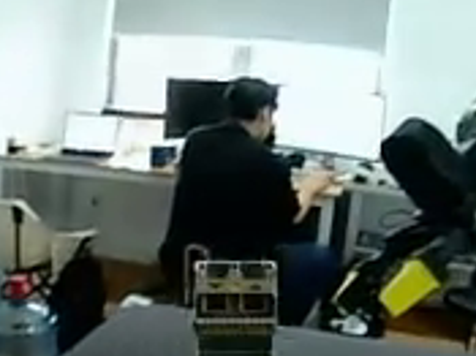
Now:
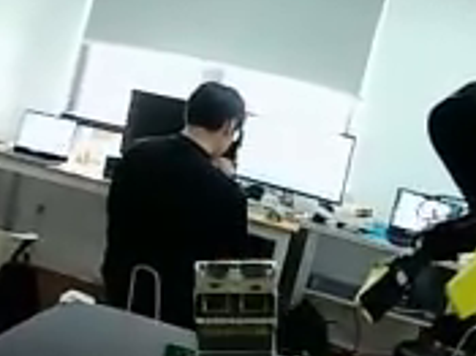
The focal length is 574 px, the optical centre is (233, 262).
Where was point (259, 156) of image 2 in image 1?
[297, 124]
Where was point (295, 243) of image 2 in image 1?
[339, 206]
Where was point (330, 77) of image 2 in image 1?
[354, 38]
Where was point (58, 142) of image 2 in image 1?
[103, 138]
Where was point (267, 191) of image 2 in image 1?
[309, 157]
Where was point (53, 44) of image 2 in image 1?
[83, 44]
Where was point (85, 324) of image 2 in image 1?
[145, 326]
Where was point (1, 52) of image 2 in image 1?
[34, 61]
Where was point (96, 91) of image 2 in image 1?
[131, 82]
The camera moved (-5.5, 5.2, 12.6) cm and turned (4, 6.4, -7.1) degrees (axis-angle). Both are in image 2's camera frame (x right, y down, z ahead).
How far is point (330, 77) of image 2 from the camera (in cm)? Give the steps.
Match in image 1: (354, 38)
Lens distortion: too large to triangulate
Depth by eye: about 289.9 cm
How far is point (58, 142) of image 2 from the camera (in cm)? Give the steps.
Match in image 1: (103, 138)
Lens distortion: too large to triangulate
Depth by eye: about 269.2 cm
